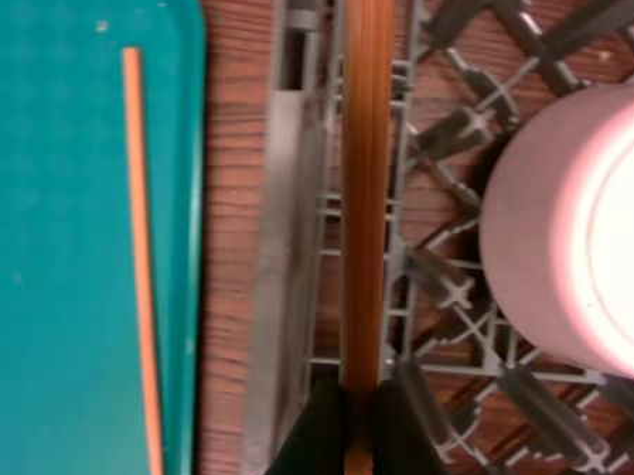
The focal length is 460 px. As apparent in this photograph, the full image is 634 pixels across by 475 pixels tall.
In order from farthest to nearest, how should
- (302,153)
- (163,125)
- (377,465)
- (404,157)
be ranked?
(163,125) > (404,157) > (302,153) > (377,465)

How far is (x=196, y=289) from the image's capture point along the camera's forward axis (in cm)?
23.1

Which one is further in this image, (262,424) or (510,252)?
(510,252)

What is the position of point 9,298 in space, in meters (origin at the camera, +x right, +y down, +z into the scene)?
(-0.152, 0.031, 0.241)

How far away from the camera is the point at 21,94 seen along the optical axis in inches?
9.15

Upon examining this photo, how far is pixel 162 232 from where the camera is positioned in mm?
234

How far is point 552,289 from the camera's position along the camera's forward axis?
14.3 centimetres

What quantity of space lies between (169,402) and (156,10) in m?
0.192

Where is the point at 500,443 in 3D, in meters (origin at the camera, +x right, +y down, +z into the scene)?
(0.095, 0.107, 0.229)

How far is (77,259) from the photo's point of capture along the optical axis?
0.238m

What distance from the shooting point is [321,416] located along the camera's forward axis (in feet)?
0.252

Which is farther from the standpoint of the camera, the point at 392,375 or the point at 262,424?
the point at 392,375

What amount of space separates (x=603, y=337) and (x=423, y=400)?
0.266 feet

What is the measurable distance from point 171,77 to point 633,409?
264mm

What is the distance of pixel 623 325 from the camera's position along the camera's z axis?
0.447 ft

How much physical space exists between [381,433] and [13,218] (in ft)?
0.763

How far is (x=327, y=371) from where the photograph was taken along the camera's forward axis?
22.5 centimetres

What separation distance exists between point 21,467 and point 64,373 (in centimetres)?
5.4

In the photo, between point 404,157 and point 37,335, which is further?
point 37,335

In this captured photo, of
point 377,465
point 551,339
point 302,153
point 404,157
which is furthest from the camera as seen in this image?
point 404,157

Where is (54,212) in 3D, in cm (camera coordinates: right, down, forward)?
(-12.8, -1.2, 23.7)

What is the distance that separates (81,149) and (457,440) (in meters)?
0.230

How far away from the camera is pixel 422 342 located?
22.0cm
